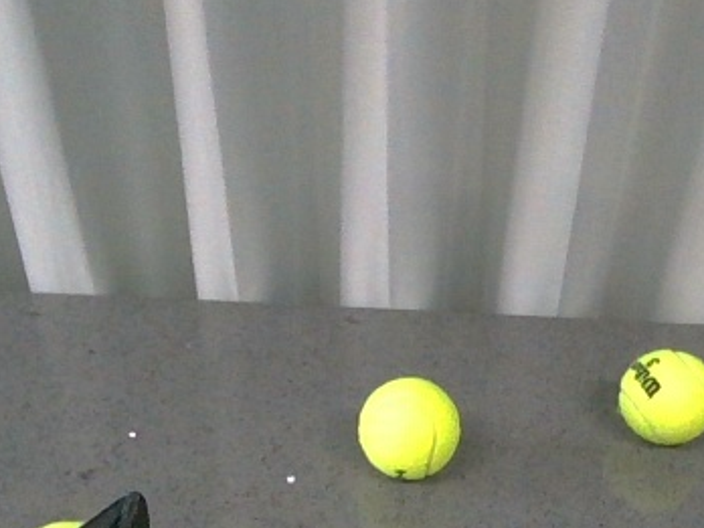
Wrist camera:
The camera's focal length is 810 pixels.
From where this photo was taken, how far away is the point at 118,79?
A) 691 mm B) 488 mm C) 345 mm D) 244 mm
A) 691 mm
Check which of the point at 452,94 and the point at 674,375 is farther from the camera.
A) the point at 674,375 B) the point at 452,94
B) the point at 452,94
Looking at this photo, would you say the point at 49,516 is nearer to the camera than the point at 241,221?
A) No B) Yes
B) Yes
